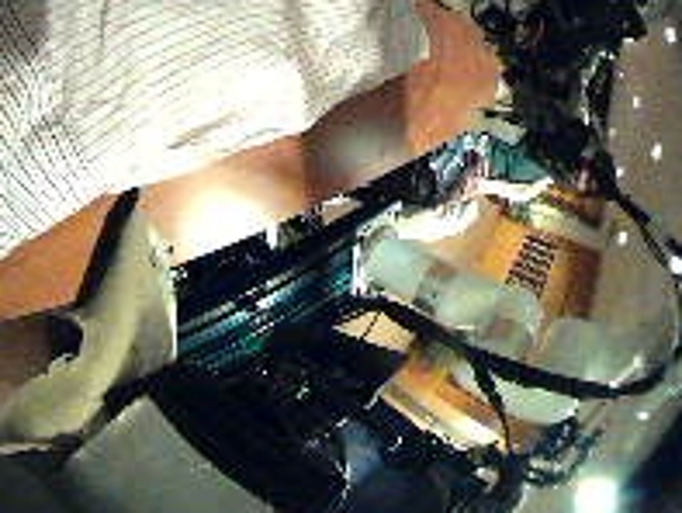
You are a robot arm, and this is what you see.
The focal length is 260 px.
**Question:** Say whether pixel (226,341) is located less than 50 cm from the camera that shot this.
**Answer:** Yes

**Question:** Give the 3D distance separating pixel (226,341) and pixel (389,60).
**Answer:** Just about 424 mm.

